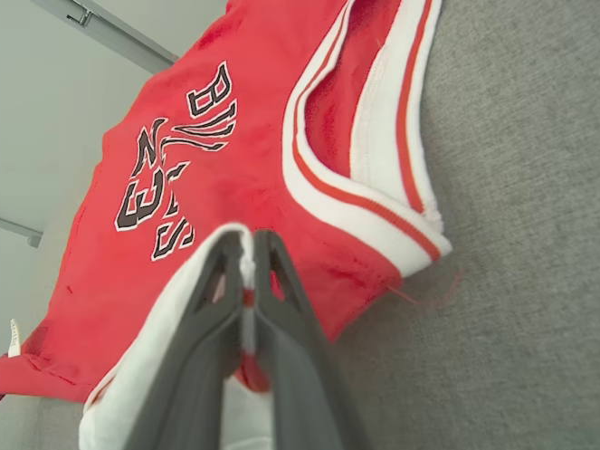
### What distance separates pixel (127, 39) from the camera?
Around 746 mm.

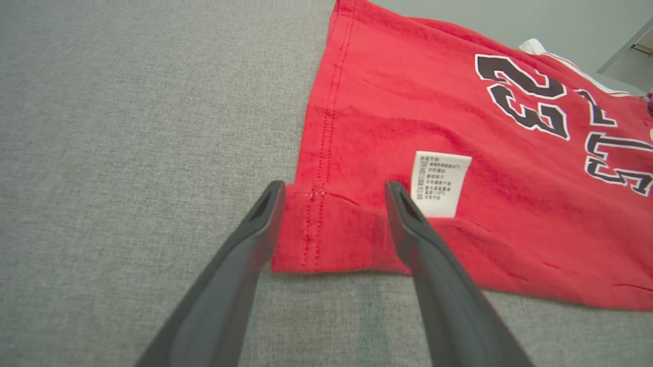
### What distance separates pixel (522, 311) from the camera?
Around 119 mm.

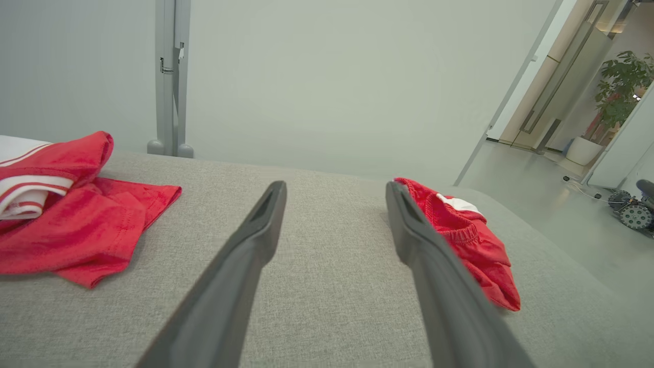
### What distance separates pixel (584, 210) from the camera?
Around 2182 mm.

